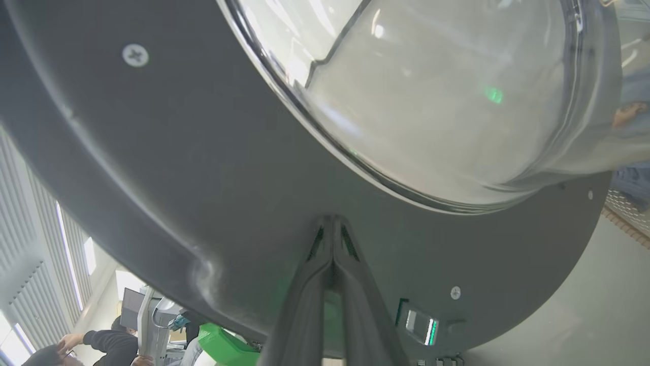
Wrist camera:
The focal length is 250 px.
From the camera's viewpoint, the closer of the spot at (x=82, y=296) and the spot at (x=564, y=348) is the spot at (x=564, y=348).
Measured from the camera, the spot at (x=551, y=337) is 39 cm away.
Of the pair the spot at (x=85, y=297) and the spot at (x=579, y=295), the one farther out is the spot at (x=85, y=297).
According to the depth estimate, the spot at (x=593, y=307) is 36 cm from the camera.
